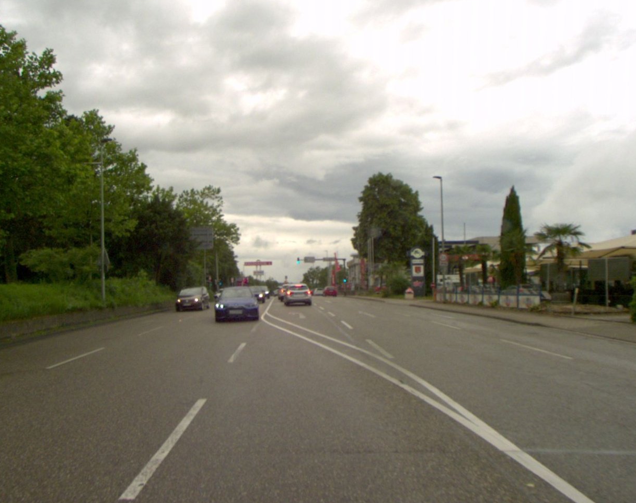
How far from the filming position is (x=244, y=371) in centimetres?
884

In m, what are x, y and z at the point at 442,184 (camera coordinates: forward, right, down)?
(33.51, 8.17, -4.44)

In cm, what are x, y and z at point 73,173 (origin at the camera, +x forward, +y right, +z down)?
(1604, -859, -271)

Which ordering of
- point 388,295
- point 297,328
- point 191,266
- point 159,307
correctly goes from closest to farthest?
1. point 297,328
2. point 159,307
3. point 191,266
4. point 388,295

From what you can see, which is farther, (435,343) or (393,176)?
(393,176)

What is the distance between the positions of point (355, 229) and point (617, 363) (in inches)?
2657

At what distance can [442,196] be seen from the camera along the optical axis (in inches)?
1311

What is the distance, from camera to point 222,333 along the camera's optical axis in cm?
1542

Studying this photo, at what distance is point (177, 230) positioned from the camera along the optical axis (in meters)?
37.3

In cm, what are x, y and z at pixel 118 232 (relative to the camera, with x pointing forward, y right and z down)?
(2952, -1289, -121)

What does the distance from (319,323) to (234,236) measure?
37485mm

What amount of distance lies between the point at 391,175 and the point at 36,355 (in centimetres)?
6644

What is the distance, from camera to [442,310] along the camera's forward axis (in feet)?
89.9

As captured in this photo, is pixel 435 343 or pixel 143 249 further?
pixel 143 249

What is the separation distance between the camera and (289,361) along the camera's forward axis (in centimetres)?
1014

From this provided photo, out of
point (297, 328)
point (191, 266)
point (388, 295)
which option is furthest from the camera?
point (388, 295)

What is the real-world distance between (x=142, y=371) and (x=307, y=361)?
343 centimetres

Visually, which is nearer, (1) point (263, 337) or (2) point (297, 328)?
(1) point (263, 337)

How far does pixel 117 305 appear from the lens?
22.8 m

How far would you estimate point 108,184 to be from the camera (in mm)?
26154

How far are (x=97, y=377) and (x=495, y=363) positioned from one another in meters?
7.91

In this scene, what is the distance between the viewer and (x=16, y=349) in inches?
505

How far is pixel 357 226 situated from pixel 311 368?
226 ft
